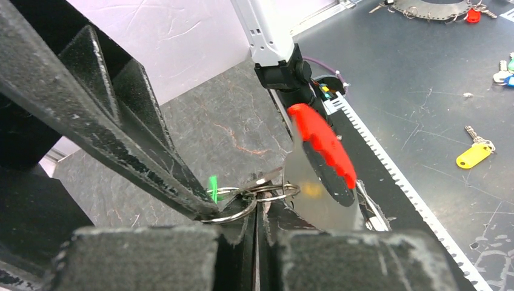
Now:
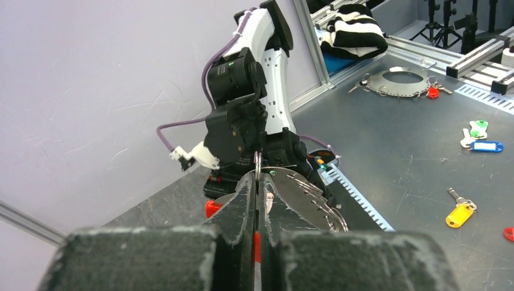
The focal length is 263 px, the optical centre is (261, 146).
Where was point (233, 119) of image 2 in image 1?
moved
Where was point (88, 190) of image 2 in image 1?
hidden
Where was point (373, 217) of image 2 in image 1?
[375, 151]
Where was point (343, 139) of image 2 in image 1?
[354, 66]
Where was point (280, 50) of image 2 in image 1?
out of view
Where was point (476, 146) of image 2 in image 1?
[511, 81]
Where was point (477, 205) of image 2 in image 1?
[497, 146]
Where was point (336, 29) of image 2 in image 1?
out of view
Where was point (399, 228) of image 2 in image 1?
[401, 165]
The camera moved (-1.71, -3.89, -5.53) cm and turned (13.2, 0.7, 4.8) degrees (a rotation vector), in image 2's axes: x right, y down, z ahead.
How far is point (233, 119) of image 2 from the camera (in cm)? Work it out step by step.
Match in image 1: it moved, so can't triangulate
Estimated depth ~ 35.3 cm
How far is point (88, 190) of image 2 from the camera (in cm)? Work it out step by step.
Match in image 1: hidden, so can't triangulate
Estimated depth ~ 80.4 cm
